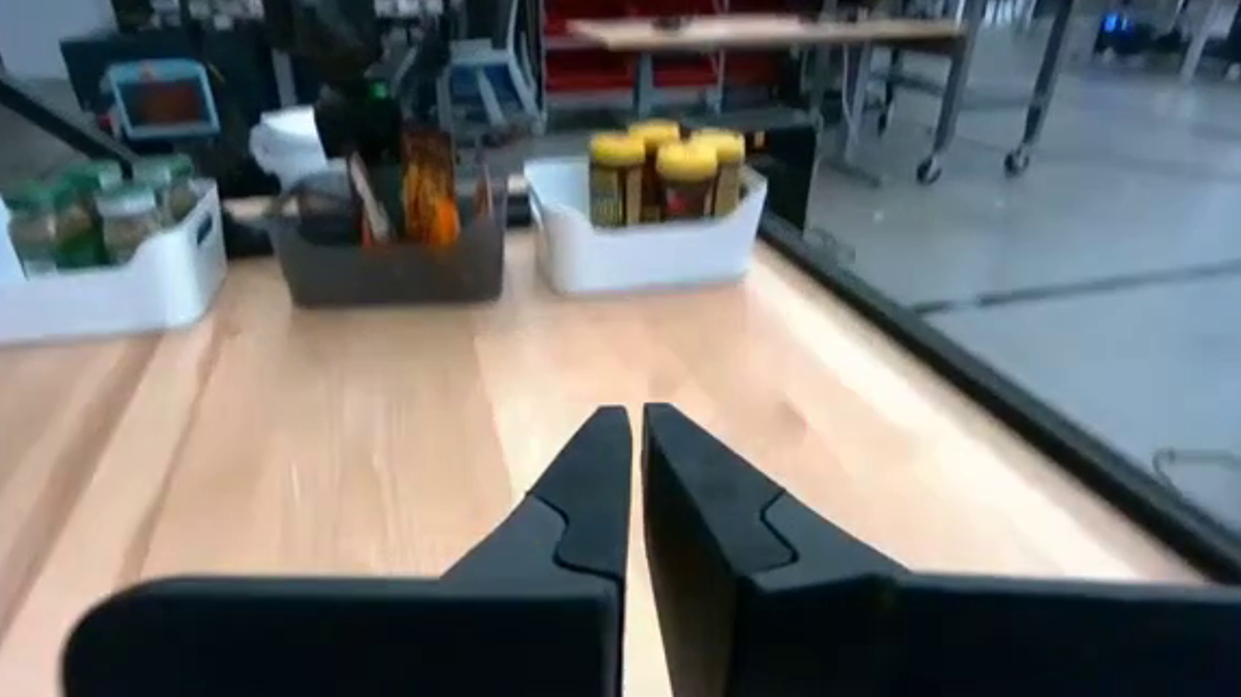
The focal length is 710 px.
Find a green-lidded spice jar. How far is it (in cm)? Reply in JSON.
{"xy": [131, 211], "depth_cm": 51.9}
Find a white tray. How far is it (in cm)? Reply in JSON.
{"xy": [683, 252], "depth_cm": 59.2}
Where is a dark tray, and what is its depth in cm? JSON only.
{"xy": [341, 275], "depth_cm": 57.0}
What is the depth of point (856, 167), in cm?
371.9
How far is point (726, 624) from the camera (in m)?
0.064
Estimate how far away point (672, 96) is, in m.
4.271
